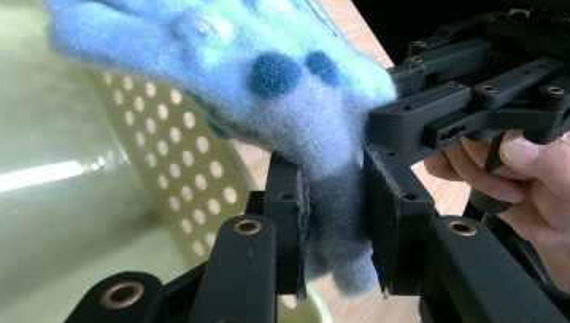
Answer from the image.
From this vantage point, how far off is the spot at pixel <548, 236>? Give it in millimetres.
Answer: 195 millimetres
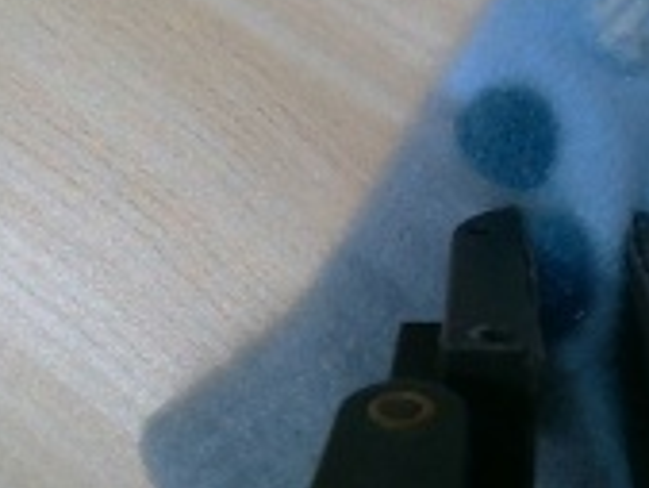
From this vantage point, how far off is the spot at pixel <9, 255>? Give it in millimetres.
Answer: 125 millimetres
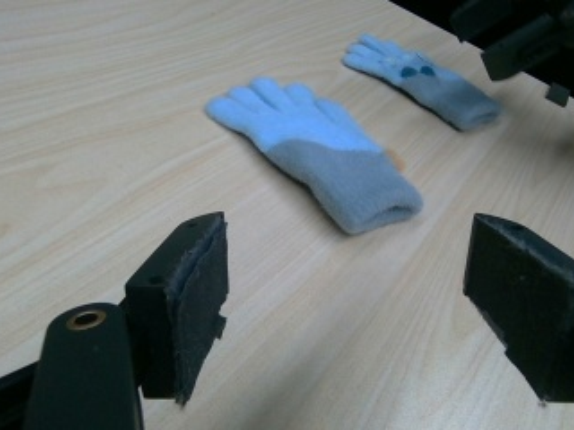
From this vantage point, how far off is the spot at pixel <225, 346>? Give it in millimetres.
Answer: 145 millimetres
